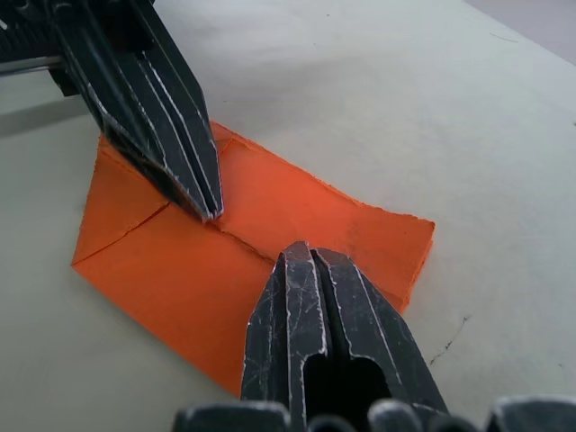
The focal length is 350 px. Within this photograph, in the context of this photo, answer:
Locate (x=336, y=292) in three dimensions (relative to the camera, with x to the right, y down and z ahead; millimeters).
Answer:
(9, 15, 70)

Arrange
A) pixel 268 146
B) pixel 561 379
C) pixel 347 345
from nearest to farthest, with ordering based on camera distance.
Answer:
pixel 347 345 < pixel 561 379 < pixel 268 146

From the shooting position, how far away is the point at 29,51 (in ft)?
0.341

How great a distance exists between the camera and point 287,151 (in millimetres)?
140

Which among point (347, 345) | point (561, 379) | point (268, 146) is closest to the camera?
point (347, 345)

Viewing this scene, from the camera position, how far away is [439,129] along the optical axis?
159mm

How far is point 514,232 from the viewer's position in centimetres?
12.8

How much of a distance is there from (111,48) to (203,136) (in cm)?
3.6

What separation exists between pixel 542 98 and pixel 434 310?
0.149 metres

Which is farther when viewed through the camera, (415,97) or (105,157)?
(415,97)

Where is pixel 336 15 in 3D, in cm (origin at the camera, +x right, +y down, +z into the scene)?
(2.8, -11.8, 20.9)

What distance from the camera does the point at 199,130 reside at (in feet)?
0.357

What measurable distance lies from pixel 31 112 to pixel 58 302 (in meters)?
0.078

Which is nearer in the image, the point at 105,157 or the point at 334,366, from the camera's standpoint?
the point at 334,366

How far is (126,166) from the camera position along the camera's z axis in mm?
123

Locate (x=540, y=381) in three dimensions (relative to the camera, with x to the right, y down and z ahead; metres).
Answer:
(0.070, 0.046, 0.097)

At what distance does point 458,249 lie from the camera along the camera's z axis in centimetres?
12.1

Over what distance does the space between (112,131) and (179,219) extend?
0.033 meters

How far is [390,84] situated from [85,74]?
0.443ft

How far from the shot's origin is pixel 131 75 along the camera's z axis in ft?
0.337

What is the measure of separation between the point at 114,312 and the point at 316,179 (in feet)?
0.262

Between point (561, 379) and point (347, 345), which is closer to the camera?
point (347, 345)

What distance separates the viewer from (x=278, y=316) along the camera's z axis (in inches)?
2.60
